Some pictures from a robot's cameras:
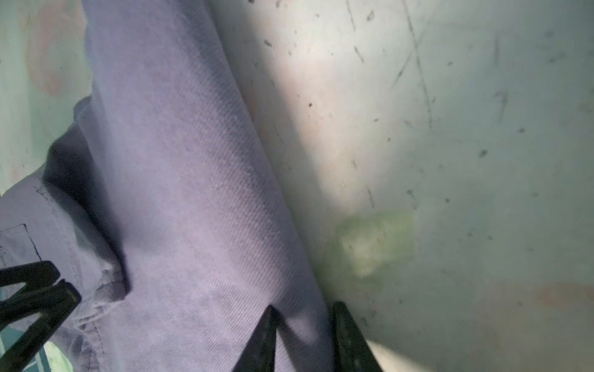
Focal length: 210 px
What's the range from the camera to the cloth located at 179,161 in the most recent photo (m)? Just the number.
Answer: 0.090
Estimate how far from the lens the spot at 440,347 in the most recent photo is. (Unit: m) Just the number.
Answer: 0.078
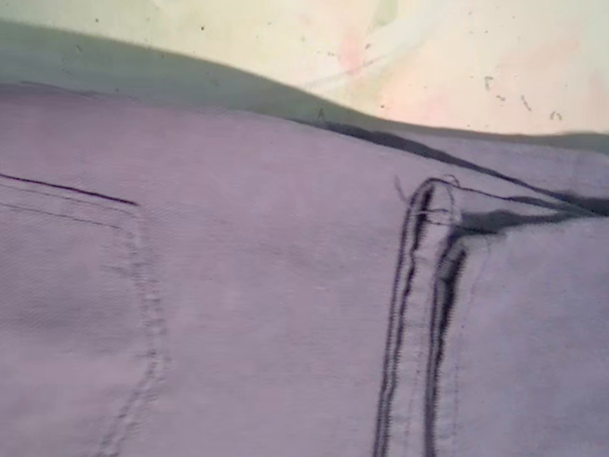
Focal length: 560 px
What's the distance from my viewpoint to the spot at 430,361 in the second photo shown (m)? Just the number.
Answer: 0.299
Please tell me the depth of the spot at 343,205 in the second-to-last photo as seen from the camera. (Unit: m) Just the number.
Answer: 0.088
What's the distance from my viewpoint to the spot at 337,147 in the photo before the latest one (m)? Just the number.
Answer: 0.085
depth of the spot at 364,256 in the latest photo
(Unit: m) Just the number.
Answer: 0.271
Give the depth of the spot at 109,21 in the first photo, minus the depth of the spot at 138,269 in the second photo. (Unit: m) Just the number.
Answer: -0.092
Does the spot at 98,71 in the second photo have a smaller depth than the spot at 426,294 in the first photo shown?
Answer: No
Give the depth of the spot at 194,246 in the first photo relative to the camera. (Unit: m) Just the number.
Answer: 0.103
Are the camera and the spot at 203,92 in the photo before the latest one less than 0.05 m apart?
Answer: No
